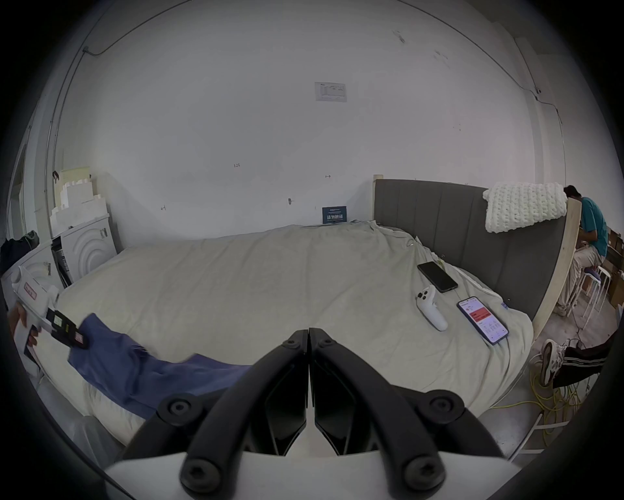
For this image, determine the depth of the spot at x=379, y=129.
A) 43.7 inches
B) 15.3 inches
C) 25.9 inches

A) 43.7 inches

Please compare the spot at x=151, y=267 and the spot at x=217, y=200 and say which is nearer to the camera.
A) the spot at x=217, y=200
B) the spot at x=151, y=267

B) the spot at x=151, y=267

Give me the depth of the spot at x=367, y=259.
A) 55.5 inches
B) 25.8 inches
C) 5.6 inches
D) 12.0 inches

B) 25.8 inches

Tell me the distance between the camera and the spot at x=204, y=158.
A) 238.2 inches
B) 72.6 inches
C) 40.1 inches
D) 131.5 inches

C) 40.1 inches

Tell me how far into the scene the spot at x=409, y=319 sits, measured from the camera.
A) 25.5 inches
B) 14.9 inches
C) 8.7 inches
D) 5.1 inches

B) 14.9 inches

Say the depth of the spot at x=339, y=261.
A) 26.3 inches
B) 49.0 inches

A) 26.3 inches

